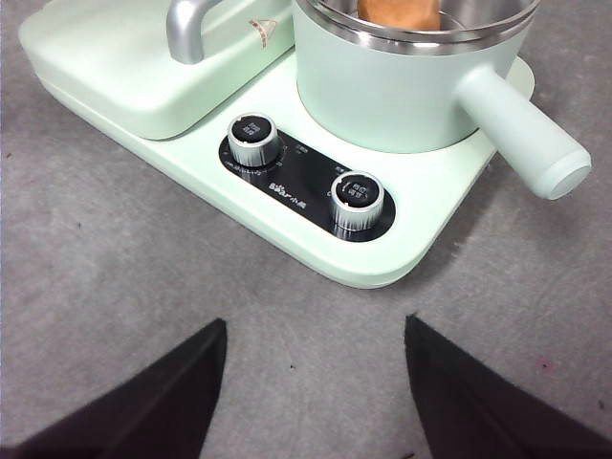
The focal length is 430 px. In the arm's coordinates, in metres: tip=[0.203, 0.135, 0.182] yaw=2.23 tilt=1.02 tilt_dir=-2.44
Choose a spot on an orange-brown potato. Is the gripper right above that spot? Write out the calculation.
Orange-brown potato: at (419, 14)
Where the gripper would land: (327, 448)
Gap right in the picture ≈ 0.061 m
Gap up in the picture ≈ 0.212 m
Picture right, in the arm's axes = (cos(yaw), sin(yaw)) = (cos(2.23), sin(2.23)) = (-0.612, 0.790)
Picture up, in the arm's axes = (-sin(yaw), cos(yaw)) = (-0.790, -0.612)
Move = gap right * picture right + gap up * picture up = 0.061 * (-0.612, 0.790) + 0.212 * (-0.790, -0.612) = (-0.205, -0.082) m
Goal = tip + move = (0.203, 0.135) + (-0.205, -0.082) = (-0.002, 0.053) m
Length of the move = sqrt((-0.205)^2 + (-0.082)^2) = 0.221 m
Lined up (within 0.02 m)? 0.221 >= 0.02, so no
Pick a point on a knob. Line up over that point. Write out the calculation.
Knob: at (251, 133)
Where the gripper would land: (327, 448)
Gap right in the picture ≈ -0.047 m
Gap up in the picture ≈ 0.173 m
Picture right, in the arm's axes = (cos(yaw), sin(yaw)) = (cos(2.23), sin(2.23)) = (-0.612, 0.790)
Picture up, in the arm's axes = (-sin(yaw), cos(yaw)) = (-0.790, -0.612)
Move = gap right * picture right + gap up * picture up = -0.047 * (-0.612, 0.790) + 0.173 * (-0.790, -0.612) = (-0.108, -0.143) m
Goal = tip + move = (0.203, 0.135) + (-0.108, -0.143) = (0.095, -0.008) m
Length of the move = sqrt((-0.108)^2 + (-0.143)^2) = 0.179 m
Already lined up (within 0.02 m)? 0.179 >= 0.02, so no
